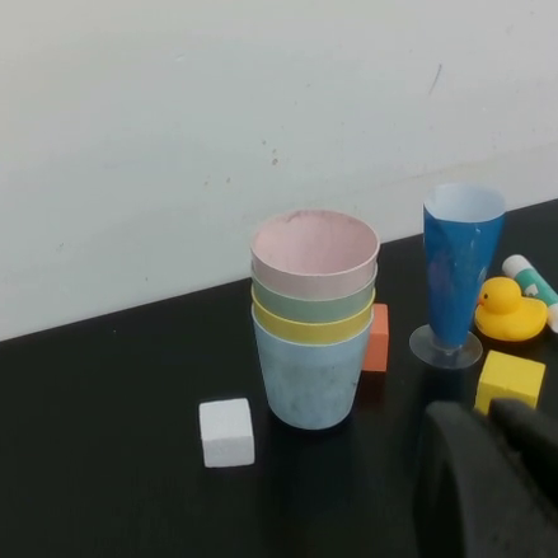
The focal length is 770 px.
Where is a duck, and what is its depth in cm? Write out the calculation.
Location: (507, 317)
Edge pixels: (505, 341), (518, 284)
Size in the image = √((518 - 505)² + (341 - 284)²) = 58 px
True size ≈ 4.7 cm
Depth = focal length × true size / size in the image = 770 × 4.7 / 58 = 62.4 cm
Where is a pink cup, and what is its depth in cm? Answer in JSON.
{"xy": [315, 256], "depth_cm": 52.3}
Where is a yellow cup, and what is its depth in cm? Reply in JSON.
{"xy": [281, 328], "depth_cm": 49.0}
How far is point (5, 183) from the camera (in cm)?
59.5
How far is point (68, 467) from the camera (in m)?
0.540
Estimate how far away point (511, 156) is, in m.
0.747
